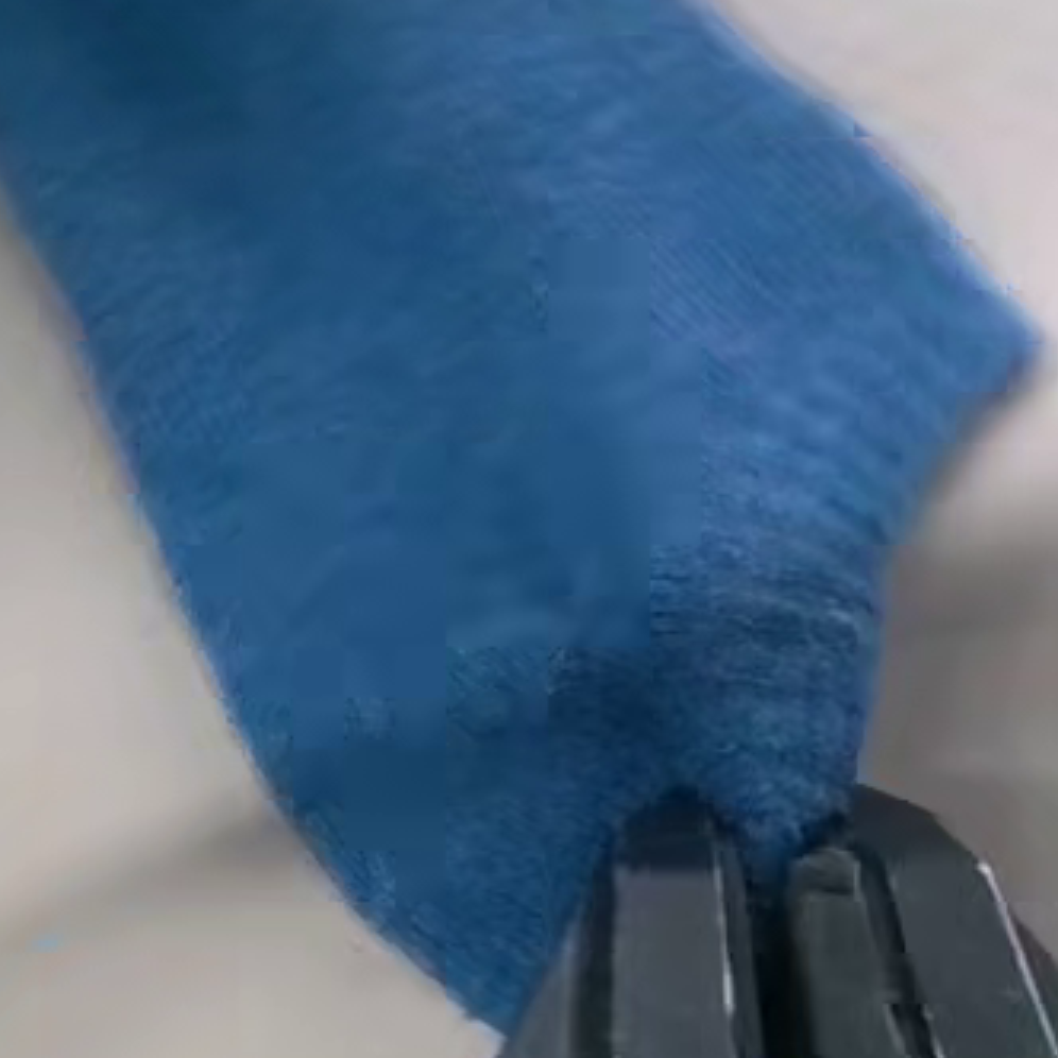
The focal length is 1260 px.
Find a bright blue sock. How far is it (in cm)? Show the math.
Position in the image: (540, 364)
Edge pixels: (149, 506), (901, 181)
Span in the image = sqrt((901 - 149)^2 + (506 - 181)^2) = 819 px
Actual span ≈ 7.3 cm
Distance = focal length * actual span / span in the image = 1260 * 7.3 / 819 = 11.2 cm
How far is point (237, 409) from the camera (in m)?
0.113
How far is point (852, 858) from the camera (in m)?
0.076
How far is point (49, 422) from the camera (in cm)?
12.2
